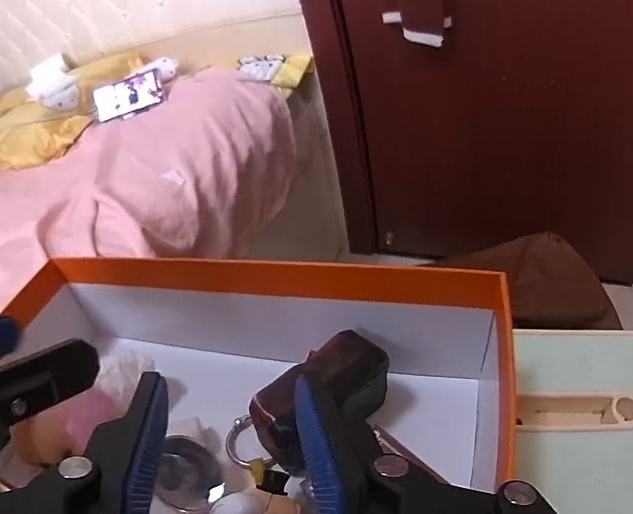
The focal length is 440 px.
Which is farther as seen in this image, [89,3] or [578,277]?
[89,3]

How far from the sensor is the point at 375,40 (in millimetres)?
732

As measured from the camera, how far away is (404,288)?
0.173 m

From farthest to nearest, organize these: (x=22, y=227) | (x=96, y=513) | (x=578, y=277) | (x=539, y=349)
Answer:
(x=578, y=277) > (x=22, y=227) > (x=539, y=349) > (x=96, y=513)

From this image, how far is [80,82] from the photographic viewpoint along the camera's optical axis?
2.497 feet

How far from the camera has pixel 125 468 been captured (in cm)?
7.1

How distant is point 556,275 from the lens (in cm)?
60.4

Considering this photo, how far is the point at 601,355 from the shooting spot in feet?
0.634

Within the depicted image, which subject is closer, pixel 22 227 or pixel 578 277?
pixel 22 227

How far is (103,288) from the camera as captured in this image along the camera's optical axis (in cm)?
22.7

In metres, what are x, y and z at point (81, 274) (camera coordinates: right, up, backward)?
(-0.132, -0.009, -0.223)

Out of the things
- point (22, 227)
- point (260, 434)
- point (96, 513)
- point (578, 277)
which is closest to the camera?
point (96, 513)

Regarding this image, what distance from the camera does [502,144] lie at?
0.777m

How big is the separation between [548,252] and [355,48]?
0.492 metres

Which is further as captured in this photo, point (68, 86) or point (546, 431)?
point (68, 86)

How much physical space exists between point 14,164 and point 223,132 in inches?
19.90

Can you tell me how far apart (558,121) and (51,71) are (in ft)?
3.759

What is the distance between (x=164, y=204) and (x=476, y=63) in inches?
23.04

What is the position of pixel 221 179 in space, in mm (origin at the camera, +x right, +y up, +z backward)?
(-124, 104, -569)

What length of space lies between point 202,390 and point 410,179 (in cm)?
77.5

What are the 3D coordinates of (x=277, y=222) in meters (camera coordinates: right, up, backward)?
(-0.068, 0.060, -0.775)

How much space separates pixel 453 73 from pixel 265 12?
37.1 centimetres

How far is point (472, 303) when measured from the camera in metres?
0.167
